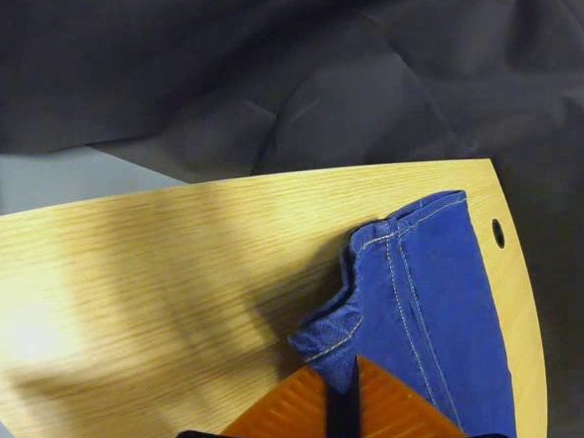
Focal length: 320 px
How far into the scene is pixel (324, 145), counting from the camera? The camera's distance to pixel (324, 145) comes out to 0.731m.
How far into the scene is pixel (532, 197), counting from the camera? The camera's distance to pixel (532, 197) comes out to 0.500m.
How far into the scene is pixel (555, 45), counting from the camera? The camera's distance to pixel (555, 45) comes out to 0.340m.
